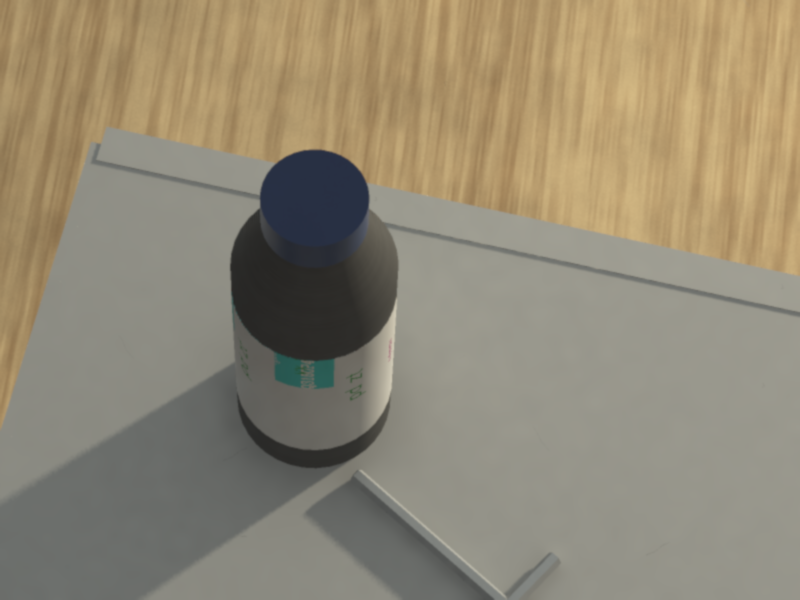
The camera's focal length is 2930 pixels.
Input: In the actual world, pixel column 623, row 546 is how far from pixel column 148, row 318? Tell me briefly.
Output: 16.7 centimetres
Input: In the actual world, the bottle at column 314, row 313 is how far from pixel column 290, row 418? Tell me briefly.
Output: 6.8 centimetres
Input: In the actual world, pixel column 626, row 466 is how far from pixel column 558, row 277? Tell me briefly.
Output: 6.8 centimetres
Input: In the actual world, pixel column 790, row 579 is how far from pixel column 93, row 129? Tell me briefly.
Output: 72.8 centimetres
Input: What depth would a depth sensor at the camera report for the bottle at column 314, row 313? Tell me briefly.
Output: 82.1 centimetres.
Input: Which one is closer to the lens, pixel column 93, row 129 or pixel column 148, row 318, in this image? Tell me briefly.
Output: Pixel column 148, row 318, it seems.
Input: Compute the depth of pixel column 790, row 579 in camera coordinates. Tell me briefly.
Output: About 90.1 centimetres from the camera.
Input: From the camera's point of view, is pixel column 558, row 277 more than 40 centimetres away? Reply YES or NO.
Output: YES
